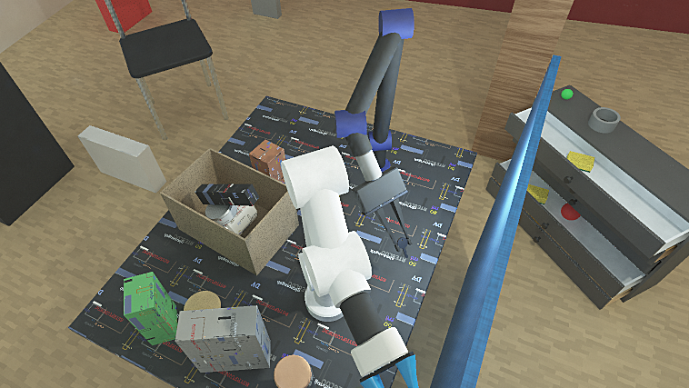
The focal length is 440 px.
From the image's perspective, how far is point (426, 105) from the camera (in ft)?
8.92

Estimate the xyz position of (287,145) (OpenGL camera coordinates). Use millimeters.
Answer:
(-197, 165, -1519)

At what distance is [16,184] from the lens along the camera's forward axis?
214.8 cm

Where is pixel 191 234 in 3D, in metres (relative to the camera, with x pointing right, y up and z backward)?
(-0.448, -0.120, -1.267)

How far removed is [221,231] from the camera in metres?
1.11

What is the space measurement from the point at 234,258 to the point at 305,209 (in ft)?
1.68

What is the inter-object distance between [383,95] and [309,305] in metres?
0.56

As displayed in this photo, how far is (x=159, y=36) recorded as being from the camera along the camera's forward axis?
95.92 inches

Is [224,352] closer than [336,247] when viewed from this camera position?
No

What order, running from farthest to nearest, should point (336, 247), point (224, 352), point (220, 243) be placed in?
point (220, 243) → point (224, 352) → point (336, 247)

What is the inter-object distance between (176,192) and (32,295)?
126.8cm

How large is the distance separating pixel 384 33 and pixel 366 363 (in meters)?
0.65

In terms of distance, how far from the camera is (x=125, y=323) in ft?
3.63

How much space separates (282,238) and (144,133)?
1.78 m

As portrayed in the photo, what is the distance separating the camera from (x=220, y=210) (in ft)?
3.87

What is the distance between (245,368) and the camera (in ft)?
3.36

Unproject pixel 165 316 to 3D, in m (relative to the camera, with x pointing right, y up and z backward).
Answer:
(-0.422, -0.290, -1.016)

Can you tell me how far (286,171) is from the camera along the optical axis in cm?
75.0

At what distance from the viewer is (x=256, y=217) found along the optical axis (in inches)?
51.89

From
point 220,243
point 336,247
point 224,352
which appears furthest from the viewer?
point 220,243

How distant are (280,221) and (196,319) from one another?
0.37 meters

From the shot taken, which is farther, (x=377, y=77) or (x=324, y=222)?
(x=377, y=77)

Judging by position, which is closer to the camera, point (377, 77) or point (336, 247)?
point (336, 247)
